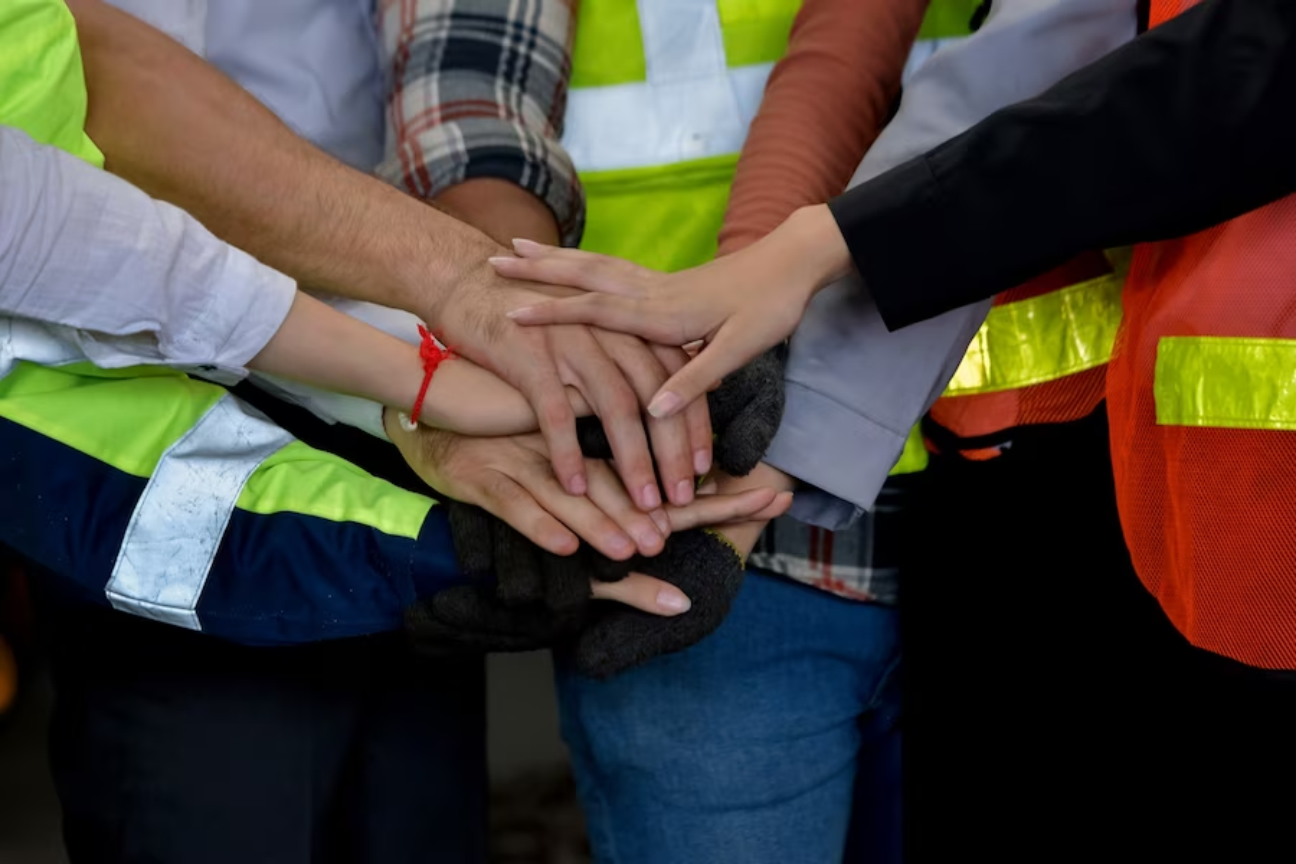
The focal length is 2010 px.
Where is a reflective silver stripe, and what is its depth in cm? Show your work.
Location: (190, 511)
Edges: (136, 612), (245, 408)
Span in pixels = sqrt((245 - 136)^2 + (612 - 408)^2) = 231 px
Real span: about 11.3 cm
Distance = focal length * real span / span in pixels = 2010 * 11.3 / 231 = 98.3 cm
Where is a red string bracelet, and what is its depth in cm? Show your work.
Location: (429, 367)
Edges: (411, 429), (435, 337)
Span in pixels = sqrt((435 - 411)^2 + (429 - 337)^2) = 95 px
Real span: about 5.0 cm
Distance = focal length * real span / span in pixels = 2010 * 5.0 / 95 = 105.8 cm
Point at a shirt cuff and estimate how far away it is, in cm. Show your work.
Location: (491, 162)
Edges: (401, 147), (579, 185)
Span in pixels = sqrt((579 - 401)^2 + (185 - 147)^2) = 182 px
Real span: about 10.8 cm
Distance = focal length * real span / span in pixels = 2010 * 10.8 / 182 = 119.3 cm
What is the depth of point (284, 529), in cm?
99.1
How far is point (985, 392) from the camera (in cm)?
106.9
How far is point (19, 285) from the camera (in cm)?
91.2
